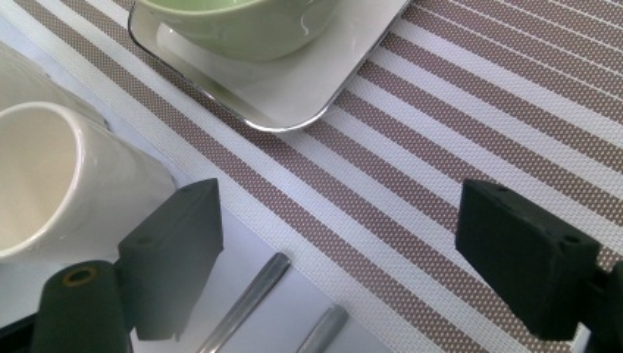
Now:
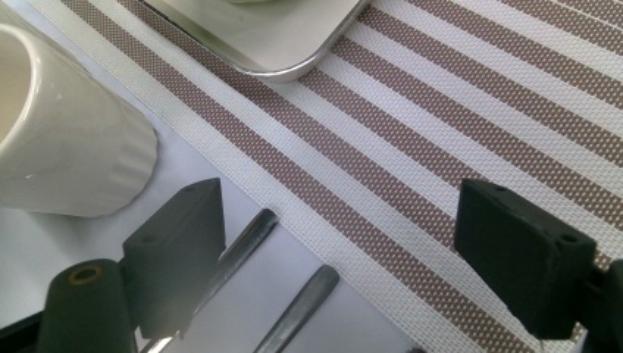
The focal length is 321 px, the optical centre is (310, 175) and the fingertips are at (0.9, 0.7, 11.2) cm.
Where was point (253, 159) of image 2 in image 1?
[265, 205]
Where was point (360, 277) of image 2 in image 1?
[367, 314]
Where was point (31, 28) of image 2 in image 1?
[58, 87]
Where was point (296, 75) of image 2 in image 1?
[302, 128]
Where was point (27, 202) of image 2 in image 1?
[62, 256]
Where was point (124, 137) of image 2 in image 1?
[148, 191]
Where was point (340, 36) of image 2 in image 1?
[341, 91]
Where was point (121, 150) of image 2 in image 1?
[145, 203]
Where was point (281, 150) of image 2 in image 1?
[291, 197]
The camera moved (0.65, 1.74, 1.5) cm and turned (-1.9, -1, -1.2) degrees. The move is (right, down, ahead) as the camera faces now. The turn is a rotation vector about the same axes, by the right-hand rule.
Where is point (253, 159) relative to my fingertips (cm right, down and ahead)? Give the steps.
In image 1: (265, 205)
Lens distortion: small
With the camera's turn undone = (265, 205) rotated by (1.9, 1, 1.2) degrees = (270, 193)
Shift in y = 193 - 159 = 34 px
Pixels from centre = 193 - 175 = 18 px
Depth = (focal length * move down - pixels from centre * move ahead) / shift = (321 * 1.74 - 18 * 1.5) / 34 = (558.54 - 27) / 34 = 531.54 / 34 = 15.6 cm
Right of the camera = (x - centre x) * depth / focal length = (253 - 310) * 15.6 / 321 = -2.8 cm
Down from the camera = (y - centre y) * depth / focal length = (159 - 175) * 15.6 / 321 = -0.8 cm
Offset = (right, down, depth) - fingertips = (-2.8, -0.8, 15.6) - (0.9, 0.7, 11.2) = (-3.7, -1.5, 4.4) cm
Between the fingers? no
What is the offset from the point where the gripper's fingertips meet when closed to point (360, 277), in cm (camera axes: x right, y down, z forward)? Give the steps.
In image 1: (367, 314)
Lens distortion: small
With the camera's turn undone = (367, 314) rotated by (1.9, 1, 1.2) degrees = (369, 303)
Shift in y = 303 - 277 = 26 px
Pixels from centre = 303 - 175 = 128 px
Depth = (focal length * move down - pixels from centre * move ahead) / shift = (321 * 1.74 - 128 * 1.5) / 26 = (558.54 - 192) / 26 = 366.54 / 26 = 14.1 cm
Right of the camera = (x - centre x) * depth / focal length = (360 - 310) * 14.1 / 321 = 2.2 cm
Down from the camera = (y - centre y) * depth / focal length = (277 - 175) * 14.1 / 321 = 4.5 cm
Offset = (right, down, depth) - fingertips = (2.2, 4.5, 14.1) - (0.9, 0.7, 11.2) = (1.3, 3.8, 2.9) cm
Between the fingers? no
